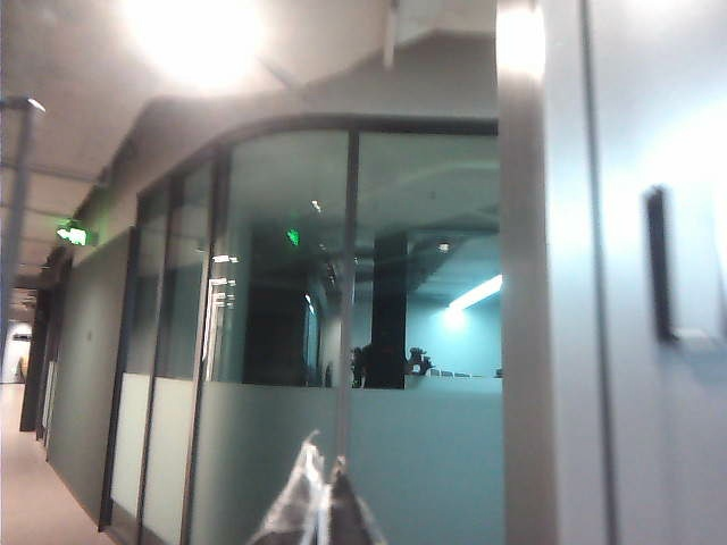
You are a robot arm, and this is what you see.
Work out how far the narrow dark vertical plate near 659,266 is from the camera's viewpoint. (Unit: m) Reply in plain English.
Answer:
From where the picture was taken, the narrow dark vertical plate near 659,266 is about 0.28 m away.
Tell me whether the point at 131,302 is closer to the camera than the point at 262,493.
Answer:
no
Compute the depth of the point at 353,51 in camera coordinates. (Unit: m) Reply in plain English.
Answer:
The point at 353,51 is at a depth of 2.18 m.
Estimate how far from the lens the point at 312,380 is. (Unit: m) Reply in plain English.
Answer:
The point at 312,380 lies at roughly 2.56 m from the camera.
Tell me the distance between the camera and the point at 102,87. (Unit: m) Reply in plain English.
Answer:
The estimated depth of the point at 102,87 from the camera is 2.40 m.
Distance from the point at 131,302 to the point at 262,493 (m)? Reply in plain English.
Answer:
Straight-line distance, the point at 262,493 to the point at 131,302: 1.86 m.
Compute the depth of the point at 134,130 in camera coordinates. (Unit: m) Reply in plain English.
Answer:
The camera is separated from the point at 134,130 by 2.83 m.
